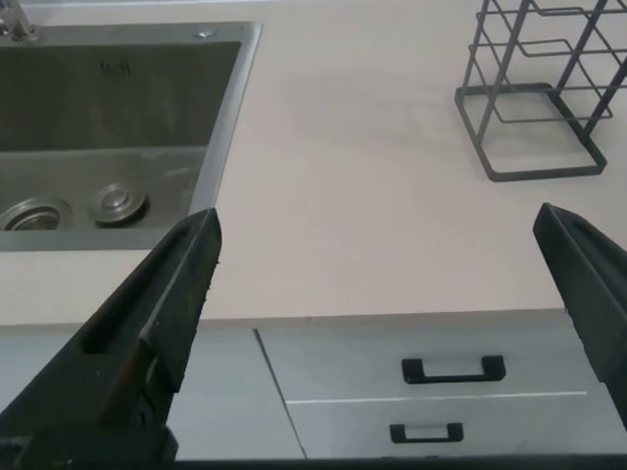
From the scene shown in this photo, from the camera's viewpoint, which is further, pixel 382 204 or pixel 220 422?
pixel 220 422

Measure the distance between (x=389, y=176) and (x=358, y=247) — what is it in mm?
99

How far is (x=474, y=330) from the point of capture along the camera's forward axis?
0.372 meters

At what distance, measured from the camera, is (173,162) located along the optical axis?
74.2 cm

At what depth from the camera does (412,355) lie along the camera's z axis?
414mm

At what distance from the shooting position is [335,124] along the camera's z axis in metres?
0.495

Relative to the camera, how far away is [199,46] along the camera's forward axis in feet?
2.123

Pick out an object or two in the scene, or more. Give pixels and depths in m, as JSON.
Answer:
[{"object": "drawer fronts", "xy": [455, 405], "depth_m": 0.547}]

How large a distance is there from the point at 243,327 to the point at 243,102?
306 mm

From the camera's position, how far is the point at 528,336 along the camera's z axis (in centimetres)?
38.1

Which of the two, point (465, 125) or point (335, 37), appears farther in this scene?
point (335, 37)

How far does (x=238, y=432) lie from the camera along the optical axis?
2.092 ft

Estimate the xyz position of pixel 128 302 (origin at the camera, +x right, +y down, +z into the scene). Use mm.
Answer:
(-38, 14, 93)

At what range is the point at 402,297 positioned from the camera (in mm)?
337

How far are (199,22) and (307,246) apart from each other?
510 mm

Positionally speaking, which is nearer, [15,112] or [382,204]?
[382,204]

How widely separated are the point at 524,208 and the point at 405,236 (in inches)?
4.88

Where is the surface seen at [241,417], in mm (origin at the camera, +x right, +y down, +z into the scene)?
(-96, 244, 576)
